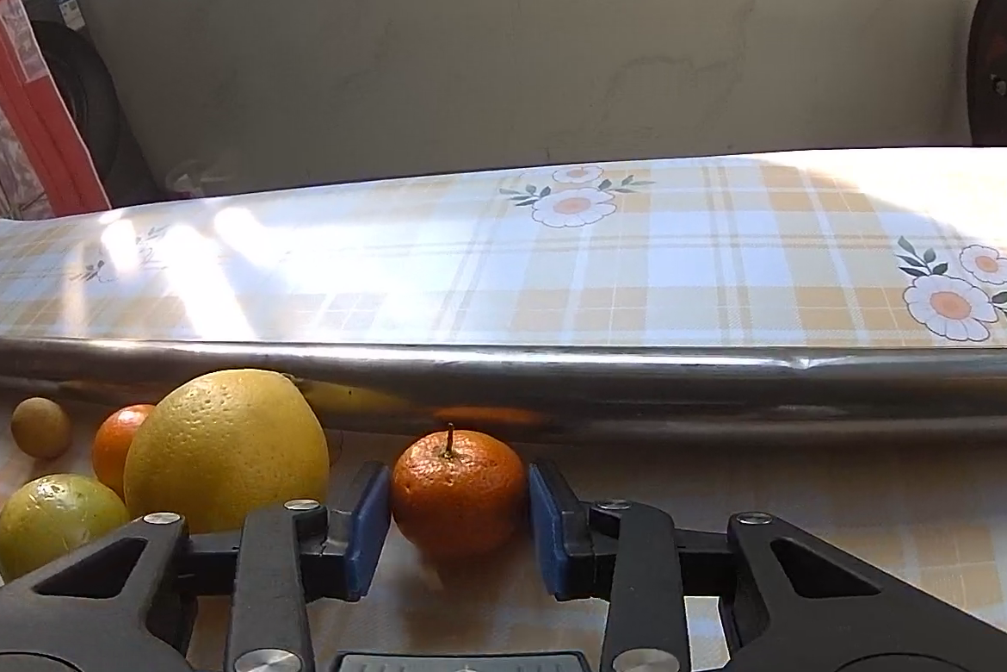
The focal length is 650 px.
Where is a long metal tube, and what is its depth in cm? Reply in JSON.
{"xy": [523, 391], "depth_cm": 17.5}
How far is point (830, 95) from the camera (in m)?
1.070
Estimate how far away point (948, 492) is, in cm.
13.5
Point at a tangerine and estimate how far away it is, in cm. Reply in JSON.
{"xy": [456, 484], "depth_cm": 13.6}
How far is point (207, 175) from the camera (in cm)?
159.2
